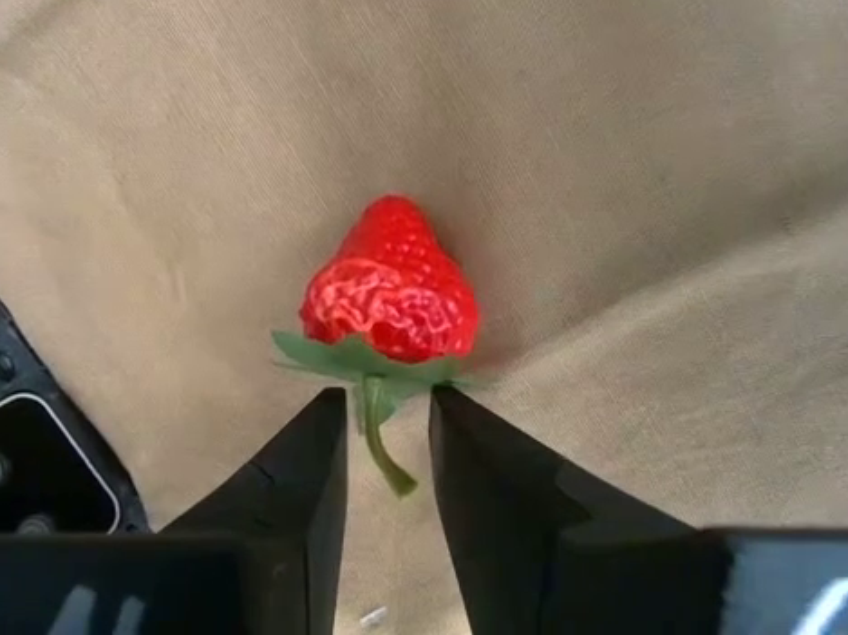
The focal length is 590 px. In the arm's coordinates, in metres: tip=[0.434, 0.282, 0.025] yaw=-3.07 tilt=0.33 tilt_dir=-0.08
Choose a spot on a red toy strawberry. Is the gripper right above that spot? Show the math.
Red toy strawberry: at (387, 293)
Spot straight below the gripper: (406, 394)
Error right in the image ≈ -0.001 m
Error up in the image ≈ 0.022 m
Image right, in the arm's axes = (cos(yaw), sin(yaw)) = (cos(-3.07), sin(-3.07)) = (-0.997, -0.072)
Image up, in the arm's axes = (-sin(yaw), cos(yaw)) = (0.072, -0.997)
Move = error right × image right + error up × image up = -0.001 × (-0.997, -0.072) + 0.022 × (0.072, -0.997) = (0.003, -0.022) m
New position = tip + move = (0.434, 0.282) + (0.003, -0.022) = (0.437, 0.260) m
Length of the move = √(0.003² + (-0.022)²) = 0.022 m
Lined up (within 0.02 m)? 0.022 ≥ 0.02, so no
